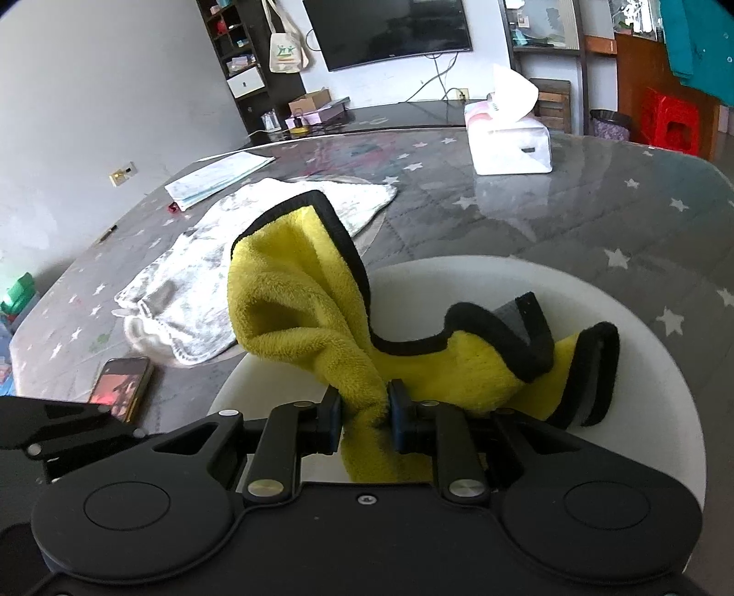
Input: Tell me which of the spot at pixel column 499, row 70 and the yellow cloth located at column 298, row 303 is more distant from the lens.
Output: The spot at pixel column 499, row 70
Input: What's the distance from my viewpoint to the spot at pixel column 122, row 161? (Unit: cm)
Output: Around 164.6 cm
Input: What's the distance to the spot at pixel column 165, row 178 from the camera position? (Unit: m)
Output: Around 1.954 m
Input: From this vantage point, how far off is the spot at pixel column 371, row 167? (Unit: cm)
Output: Around 43.3 cm
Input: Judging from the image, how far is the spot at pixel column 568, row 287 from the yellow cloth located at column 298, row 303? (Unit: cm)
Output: Around 13.6 cm
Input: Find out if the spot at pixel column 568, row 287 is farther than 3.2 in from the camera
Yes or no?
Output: Yes
